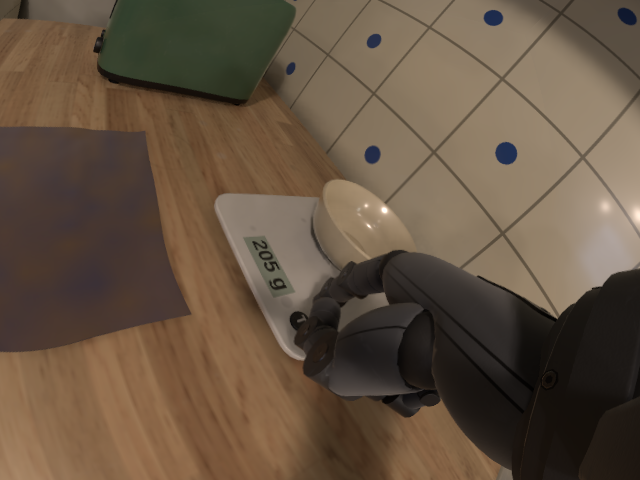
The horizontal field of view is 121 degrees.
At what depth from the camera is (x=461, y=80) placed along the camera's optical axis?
359 mm

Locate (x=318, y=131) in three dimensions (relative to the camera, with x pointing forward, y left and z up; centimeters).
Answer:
(54.5, 0.3, 20.4)

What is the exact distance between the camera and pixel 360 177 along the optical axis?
1.610 ft

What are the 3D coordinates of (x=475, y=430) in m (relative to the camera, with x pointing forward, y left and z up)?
(0.053, -0.035, -0.043)

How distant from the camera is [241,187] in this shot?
0.326 meters

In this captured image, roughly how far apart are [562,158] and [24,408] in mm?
534

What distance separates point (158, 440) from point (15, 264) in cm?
14.6

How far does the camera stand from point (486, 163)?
35.2 centimetres

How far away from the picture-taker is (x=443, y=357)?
0.220ft

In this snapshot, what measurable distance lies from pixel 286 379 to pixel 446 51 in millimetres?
469

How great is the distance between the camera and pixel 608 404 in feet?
0.082

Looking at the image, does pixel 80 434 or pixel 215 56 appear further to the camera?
pixel 215 56

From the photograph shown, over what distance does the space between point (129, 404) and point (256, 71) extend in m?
0.455

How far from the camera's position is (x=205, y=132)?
0.355 meters

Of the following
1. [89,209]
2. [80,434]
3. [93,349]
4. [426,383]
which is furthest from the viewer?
[89,209]

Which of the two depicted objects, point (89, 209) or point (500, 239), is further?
point (500, 239)

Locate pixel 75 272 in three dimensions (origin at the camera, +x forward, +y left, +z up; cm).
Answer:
(15.7, 16.5, -2.2)

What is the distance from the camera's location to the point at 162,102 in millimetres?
342

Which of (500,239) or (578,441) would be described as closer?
(578,441)

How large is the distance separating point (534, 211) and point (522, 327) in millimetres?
346

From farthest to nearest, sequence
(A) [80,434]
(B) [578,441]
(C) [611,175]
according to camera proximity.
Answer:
(C) [611,175] > (A) [80,434] > (B) [578,441]

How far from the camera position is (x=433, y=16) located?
367 mm

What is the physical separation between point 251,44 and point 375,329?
0.430 metres
